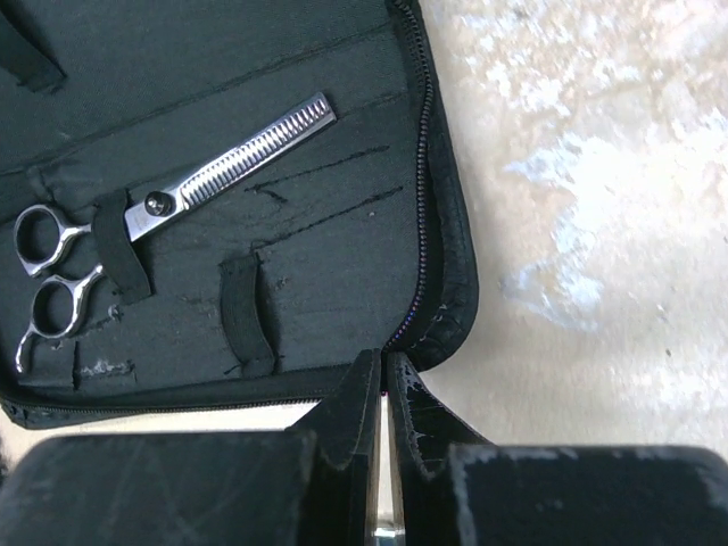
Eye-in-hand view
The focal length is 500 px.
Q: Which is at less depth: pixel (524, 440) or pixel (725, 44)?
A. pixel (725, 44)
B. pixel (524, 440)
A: A
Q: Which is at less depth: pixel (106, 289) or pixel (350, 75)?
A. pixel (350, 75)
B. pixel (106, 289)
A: A
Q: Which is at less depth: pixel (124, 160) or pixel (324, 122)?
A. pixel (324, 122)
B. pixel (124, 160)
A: A
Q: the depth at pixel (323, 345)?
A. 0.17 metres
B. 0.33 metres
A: A
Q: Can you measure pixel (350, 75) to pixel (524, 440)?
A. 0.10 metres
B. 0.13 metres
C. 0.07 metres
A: B
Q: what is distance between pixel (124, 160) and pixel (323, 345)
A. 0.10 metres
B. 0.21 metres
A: A
